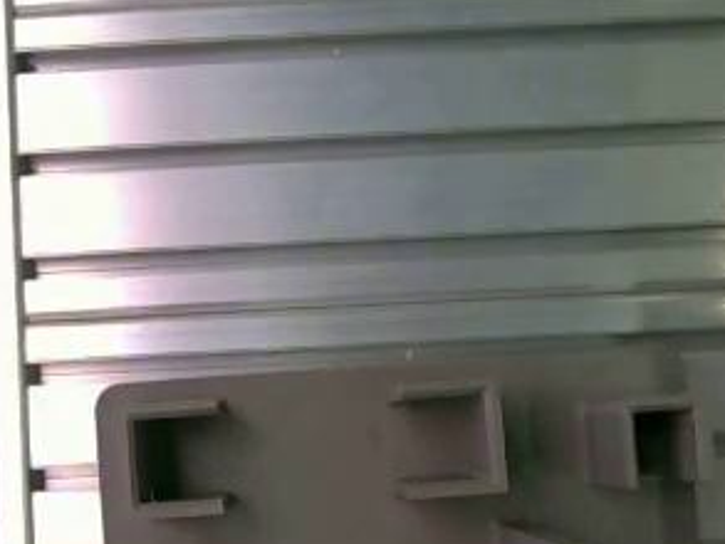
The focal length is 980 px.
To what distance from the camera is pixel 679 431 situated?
0.340m

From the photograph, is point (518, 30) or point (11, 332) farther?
point (518, 30)

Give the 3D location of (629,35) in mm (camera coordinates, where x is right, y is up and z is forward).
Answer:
(101, 89, 397)

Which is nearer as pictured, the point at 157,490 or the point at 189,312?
the point at 157,490

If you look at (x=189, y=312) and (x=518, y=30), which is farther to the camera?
(x=518, y=30)

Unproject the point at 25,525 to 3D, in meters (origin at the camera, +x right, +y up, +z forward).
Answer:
(-0.125, -0.094, 0.348)

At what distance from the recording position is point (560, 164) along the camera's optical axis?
1.270ft

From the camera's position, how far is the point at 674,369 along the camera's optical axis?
14.76 inches

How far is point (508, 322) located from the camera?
376 millimetres

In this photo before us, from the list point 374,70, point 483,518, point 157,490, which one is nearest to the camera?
point 157,490

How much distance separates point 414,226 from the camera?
1.243ft

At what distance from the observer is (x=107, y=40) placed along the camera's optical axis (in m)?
0.380

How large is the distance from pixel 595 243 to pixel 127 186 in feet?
0.586

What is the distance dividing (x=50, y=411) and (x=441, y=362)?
14.8cm

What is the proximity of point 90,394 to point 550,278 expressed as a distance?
0.179 meters

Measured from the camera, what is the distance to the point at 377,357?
14.59 inches

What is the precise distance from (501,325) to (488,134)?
2.87 inches

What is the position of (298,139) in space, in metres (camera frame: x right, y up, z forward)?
(-0.025, 0.050, 0.380)

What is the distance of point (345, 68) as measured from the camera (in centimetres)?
38.6

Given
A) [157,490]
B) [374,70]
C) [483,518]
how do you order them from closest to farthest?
1. [157,490]
2. [483,518]
3. [374,70]

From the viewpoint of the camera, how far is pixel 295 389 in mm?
359

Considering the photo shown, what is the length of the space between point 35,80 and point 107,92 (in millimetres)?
28

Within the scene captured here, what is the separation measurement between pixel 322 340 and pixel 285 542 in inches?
3.03
